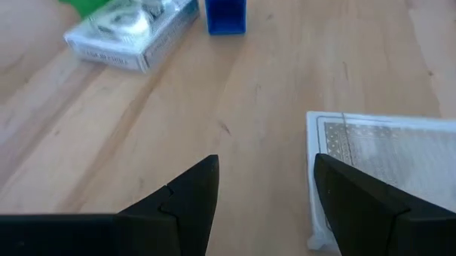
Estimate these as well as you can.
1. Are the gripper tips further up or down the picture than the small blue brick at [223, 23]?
down
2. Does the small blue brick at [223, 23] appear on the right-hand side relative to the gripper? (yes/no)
no
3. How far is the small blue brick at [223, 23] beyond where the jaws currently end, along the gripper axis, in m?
0.123 m
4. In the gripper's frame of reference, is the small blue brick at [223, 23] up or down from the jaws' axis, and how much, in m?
0.061 m up
